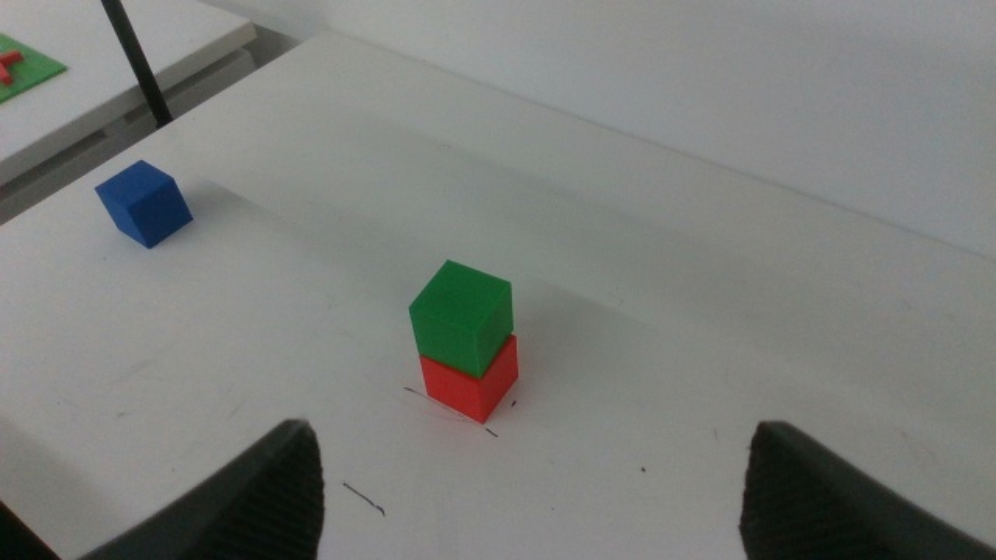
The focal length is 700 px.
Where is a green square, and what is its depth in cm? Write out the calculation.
Pixel: (461, 308)
Opposite edges: (416, 298), (507, 335)
Apparent size = √((507 − 416)² + (335 − 298)²) = 98 px
True size ≈ 6.8 cm
Distance from the camera = focal length × true size ÷ apparent size = 700 × 6.8 ÷ 98 = 48.6 cm
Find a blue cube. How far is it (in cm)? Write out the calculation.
Pixel: (140, 195)
Opposite edges: (116, 222), (175, 185)
Apparent size = √((175 − 116)² + (222 − 185)²) = 70 px
True size ≈ 6.2 cm
Distance from the camera = focal length × true size ÷ apparent size = 700 × 6.2 ÷ 70 = 62.0 cm
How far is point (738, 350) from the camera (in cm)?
54.8
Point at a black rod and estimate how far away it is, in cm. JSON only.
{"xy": [164, 114], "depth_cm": 82.1}
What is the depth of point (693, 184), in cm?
68.2
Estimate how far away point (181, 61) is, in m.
0.84
